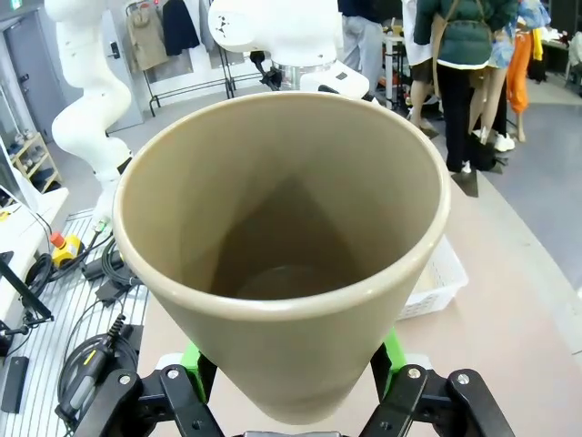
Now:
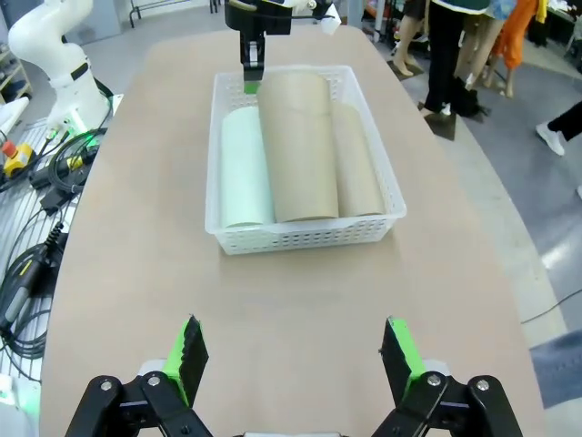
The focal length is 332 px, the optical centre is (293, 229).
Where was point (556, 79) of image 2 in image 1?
[562, 112]
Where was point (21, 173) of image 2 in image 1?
[71, 264]
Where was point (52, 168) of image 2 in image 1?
[105, 260]
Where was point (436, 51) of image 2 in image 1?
[449, 112]
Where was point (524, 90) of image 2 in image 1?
[533, 130]
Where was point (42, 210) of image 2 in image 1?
[98, 301]
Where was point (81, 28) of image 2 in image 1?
hidden
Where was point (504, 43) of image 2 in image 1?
[509, 89]
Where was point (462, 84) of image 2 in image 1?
[477, 139]
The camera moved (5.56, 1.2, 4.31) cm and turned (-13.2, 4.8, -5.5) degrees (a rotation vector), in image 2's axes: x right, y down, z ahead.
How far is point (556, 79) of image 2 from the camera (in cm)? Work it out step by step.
Same point in image 1: (562, 112)
Lens distortion: too large to triangulate
Depth by eye ≈ 259.3 cm
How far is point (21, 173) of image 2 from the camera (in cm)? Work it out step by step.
Same point in image 1: (71, 264)
Lens distortion: too large to triangulate
Depth by eye ≈ 63.6 cm
